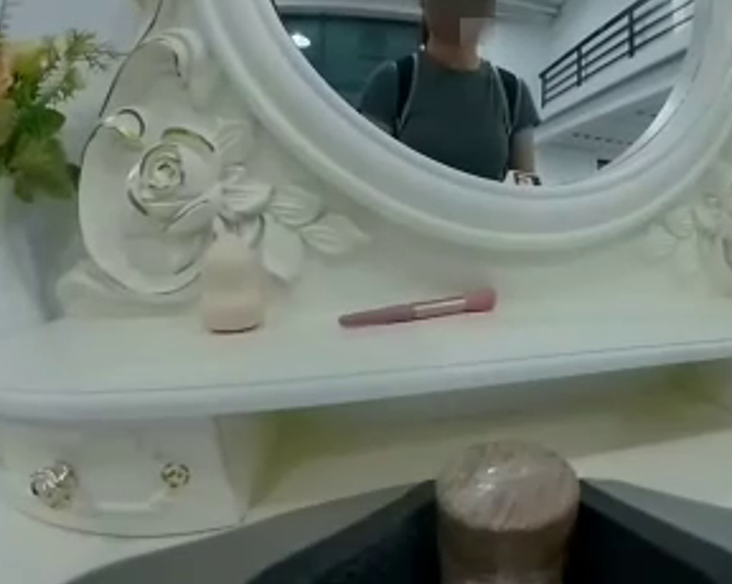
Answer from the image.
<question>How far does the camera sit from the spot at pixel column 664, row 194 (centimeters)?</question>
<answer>Approx. 25.0 centimeters</answer>
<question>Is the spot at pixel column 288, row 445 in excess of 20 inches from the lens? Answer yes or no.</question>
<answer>No</answer>
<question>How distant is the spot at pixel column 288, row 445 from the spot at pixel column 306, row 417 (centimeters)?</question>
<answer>Approx. 2.6 centimeters</answer>
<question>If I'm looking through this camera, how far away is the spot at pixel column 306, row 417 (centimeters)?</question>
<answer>Approx. 29.2 centimeters</answer>
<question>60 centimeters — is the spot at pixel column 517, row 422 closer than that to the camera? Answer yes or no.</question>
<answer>Yes</answer>
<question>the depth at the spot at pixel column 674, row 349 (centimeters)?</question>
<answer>Approx. 17.1 centimeters</answer>
